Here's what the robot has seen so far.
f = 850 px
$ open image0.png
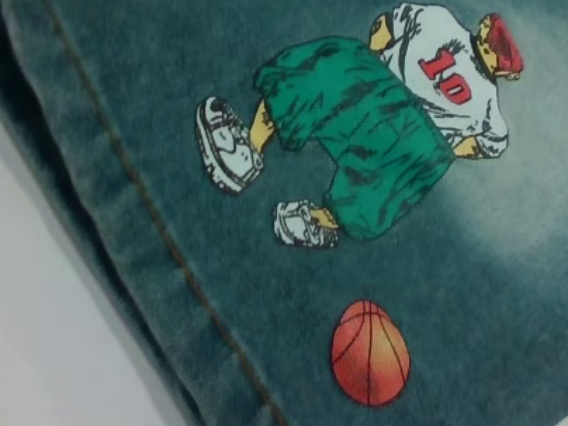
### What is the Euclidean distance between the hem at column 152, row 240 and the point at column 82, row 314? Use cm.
2.3 cm.

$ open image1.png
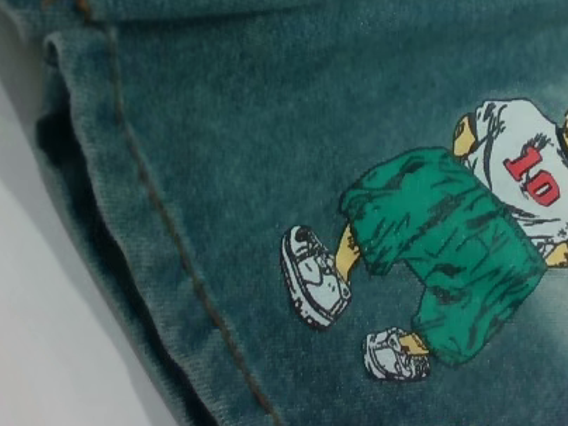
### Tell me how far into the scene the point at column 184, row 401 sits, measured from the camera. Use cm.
18.2 cm.

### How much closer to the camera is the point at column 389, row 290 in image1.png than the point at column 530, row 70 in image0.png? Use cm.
9.6 cm.

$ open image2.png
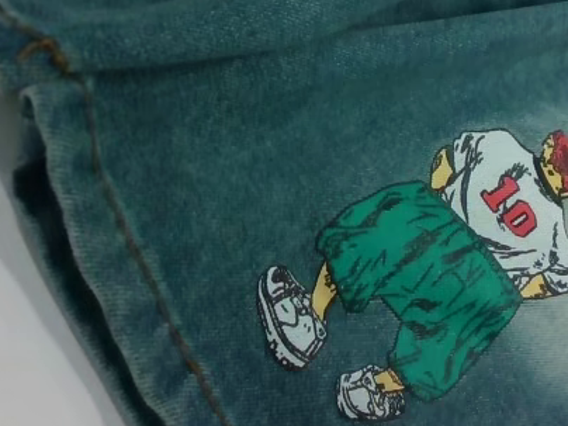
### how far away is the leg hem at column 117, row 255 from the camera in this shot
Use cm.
18.6 cm.

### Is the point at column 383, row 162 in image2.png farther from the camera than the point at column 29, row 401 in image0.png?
Yes.

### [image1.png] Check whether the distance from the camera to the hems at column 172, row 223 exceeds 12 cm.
Yes.

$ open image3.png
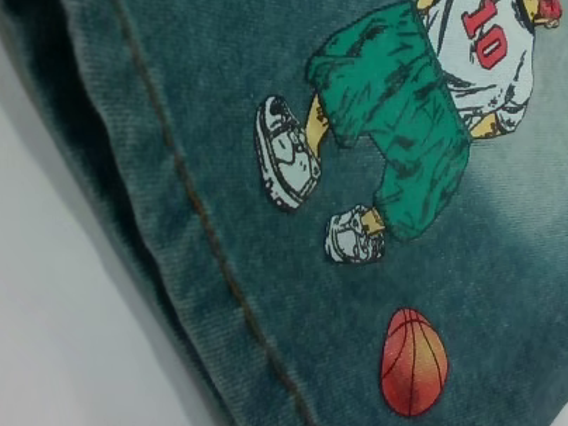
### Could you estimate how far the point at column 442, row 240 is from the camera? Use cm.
22.5 cm.

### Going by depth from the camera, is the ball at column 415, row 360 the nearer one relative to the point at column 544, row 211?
Yes.

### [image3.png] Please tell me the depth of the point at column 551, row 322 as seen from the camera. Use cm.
26.0 cm.

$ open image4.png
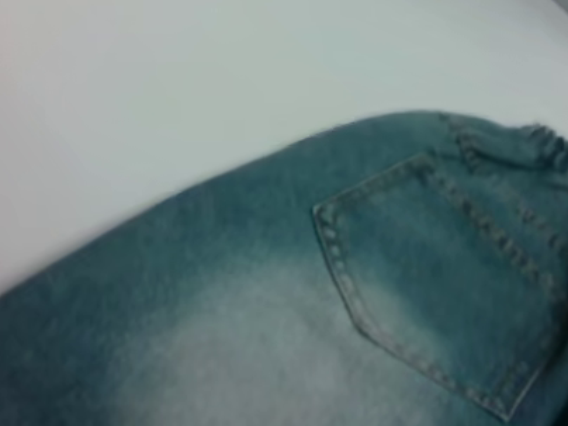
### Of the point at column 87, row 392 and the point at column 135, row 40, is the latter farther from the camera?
Yes.

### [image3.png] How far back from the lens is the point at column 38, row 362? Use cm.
14.0 cm.

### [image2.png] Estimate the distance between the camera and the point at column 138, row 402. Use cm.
18.5 cm.

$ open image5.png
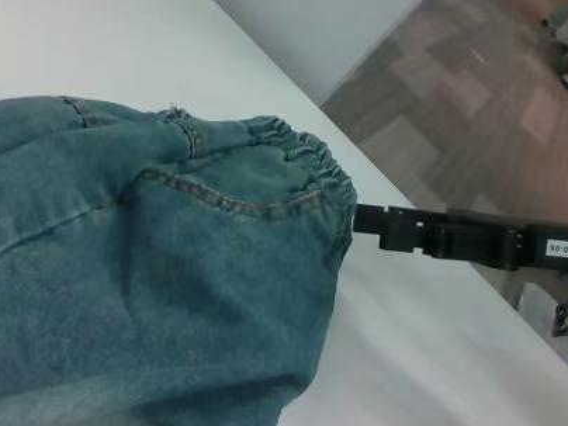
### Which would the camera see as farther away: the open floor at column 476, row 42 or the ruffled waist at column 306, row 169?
The open floor.

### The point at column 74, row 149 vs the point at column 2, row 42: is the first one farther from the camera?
No.

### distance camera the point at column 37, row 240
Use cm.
36.5 cm.

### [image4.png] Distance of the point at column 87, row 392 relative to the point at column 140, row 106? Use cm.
14.7 cm.

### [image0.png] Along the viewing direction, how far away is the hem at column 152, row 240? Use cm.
19.1 cm.

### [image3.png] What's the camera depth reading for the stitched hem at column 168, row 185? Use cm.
15.9 cm.

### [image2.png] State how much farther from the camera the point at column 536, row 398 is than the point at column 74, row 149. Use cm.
8.0 cm.

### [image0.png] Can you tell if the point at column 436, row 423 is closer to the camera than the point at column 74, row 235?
No.

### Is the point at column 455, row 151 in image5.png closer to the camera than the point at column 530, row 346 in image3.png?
No.

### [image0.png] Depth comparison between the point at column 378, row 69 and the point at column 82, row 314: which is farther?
The point at column 378, row 69.

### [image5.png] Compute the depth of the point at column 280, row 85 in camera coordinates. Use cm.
72.0 cm.

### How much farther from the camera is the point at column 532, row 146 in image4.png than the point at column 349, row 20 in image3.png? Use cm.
29.7 cm.

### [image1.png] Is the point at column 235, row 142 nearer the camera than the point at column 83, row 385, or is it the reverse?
The point at column 83, row 385.

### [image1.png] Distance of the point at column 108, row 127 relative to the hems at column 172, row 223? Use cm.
2.5 cm.

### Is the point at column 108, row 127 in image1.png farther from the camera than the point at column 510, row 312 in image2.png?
No.

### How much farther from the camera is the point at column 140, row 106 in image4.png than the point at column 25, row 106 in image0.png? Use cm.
18.6 cm.

